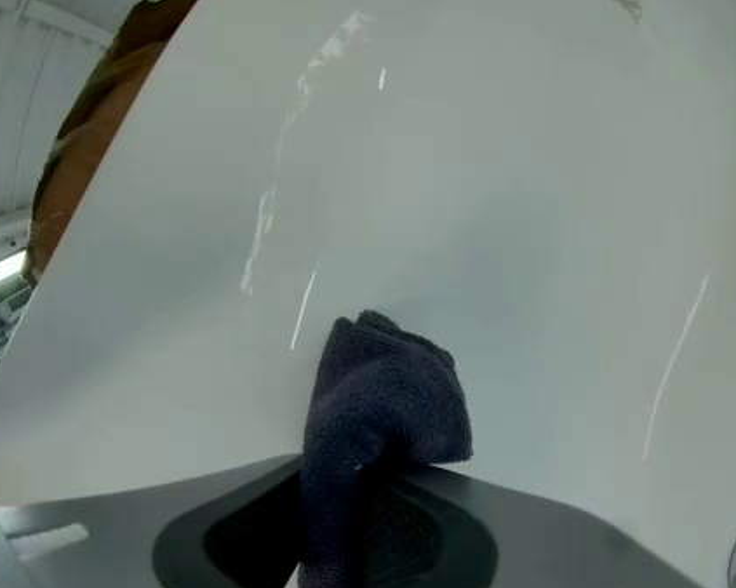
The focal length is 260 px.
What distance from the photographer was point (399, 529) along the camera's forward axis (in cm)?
6.2

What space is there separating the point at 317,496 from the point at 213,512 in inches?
1.57

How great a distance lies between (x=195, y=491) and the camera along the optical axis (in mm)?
51

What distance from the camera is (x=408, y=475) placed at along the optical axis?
0.073 m

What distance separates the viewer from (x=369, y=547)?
0.072 metres

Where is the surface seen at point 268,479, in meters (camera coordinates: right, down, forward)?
(-0.031, 0.058, 0.067)

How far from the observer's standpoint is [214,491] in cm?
5.3

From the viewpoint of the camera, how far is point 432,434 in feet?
0.297

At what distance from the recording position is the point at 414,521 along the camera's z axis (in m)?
0.058

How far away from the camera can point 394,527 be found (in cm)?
6.4

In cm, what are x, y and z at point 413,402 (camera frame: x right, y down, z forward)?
(1.7, 3.8, 8.8)

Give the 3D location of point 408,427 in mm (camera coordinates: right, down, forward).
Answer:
(15, 47, 86)

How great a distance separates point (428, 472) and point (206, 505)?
0.070 meters

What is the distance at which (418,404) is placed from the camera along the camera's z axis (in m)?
0.089
